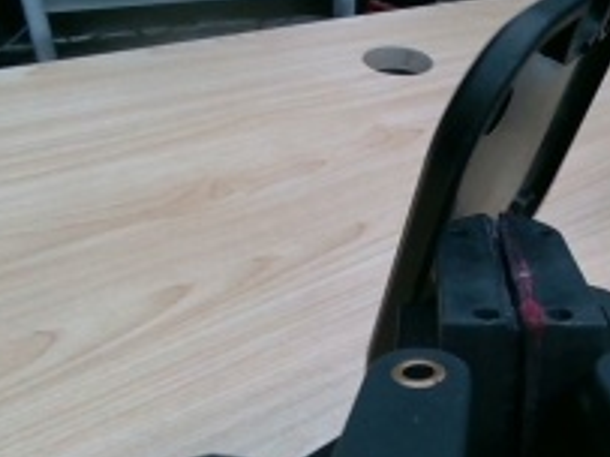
Please report the distance between the lens and point 28,55. Round it. -> 170 cm
Give the depth of point 515,7 relative to the camera. Round it. -> 55 cm
Please give distance of point 350,136 from point 554,251. Round it. -> 29 cm
how far is it point 199,440 to point 286,374
Round it. -> 4 cm
Next: point 286,374 or point 554,251, which is closer to the camera? -> Point 554,251
What depth would a depth sensor at the camera report for point 350,136? Round it. -> 37 cm
